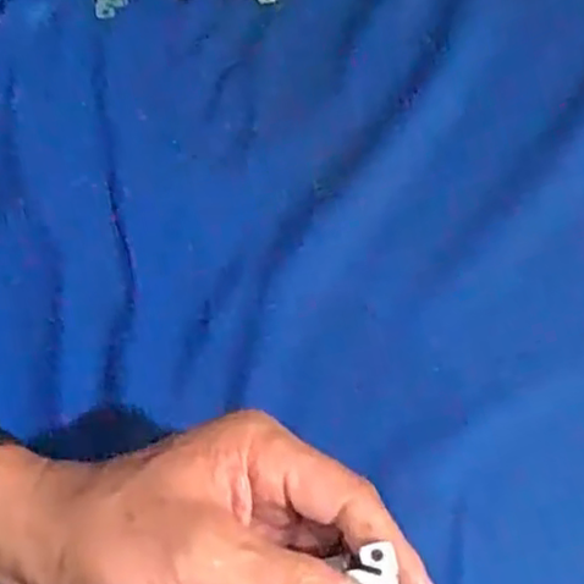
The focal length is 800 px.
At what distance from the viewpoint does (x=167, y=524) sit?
0.25 meters

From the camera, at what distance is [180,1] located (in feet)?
1.60

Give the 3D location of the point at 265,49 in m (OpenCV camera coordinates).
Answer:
(-0.016, -0.148, 0.499)

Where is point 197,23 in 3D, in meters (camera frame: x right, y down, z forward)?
(-0.057, -0.161, 0.490)

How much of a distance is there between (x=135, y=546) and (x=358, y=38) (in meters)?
0.37

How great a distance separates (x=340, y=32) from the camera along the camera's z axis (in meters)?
0.51

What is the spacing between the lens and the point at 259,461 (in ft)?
0.89

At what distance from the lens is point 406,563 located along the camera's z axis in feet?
0.84

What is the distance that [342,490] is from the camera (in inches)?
10.37

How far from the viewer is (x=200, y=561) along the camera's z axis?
9.51 inches

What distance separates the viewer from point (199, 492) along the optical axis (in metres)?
0.26

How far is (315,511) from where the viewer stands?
10.50 inches

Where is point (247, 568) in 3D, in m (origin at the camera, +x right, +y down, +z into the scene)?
(-0.014, 0.085, 0.241)

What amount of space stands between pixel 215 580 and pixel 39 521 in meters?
0.07
